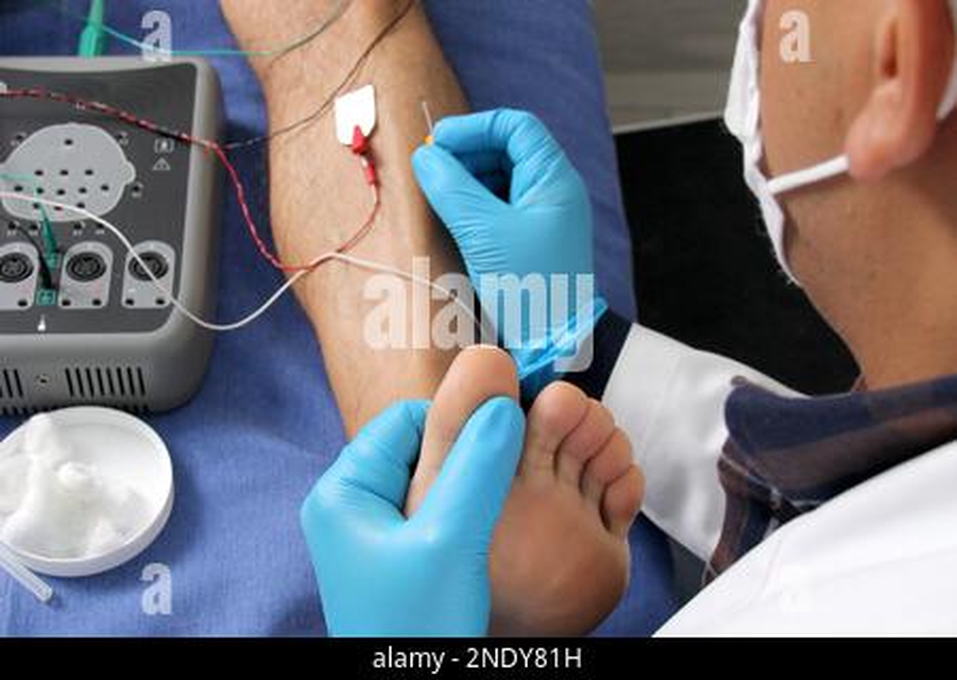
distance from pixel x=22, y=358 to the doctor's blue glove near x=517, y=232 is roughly 0.274 meters
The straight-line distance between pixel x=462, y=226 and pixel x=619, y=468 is 0.163 meters.
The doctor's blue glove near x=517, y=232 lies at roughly 0.964 meters from the camera.
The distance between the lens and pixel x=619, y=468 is 0.906 meters.
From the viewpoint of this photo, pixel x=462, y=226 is 0.962 meters away.
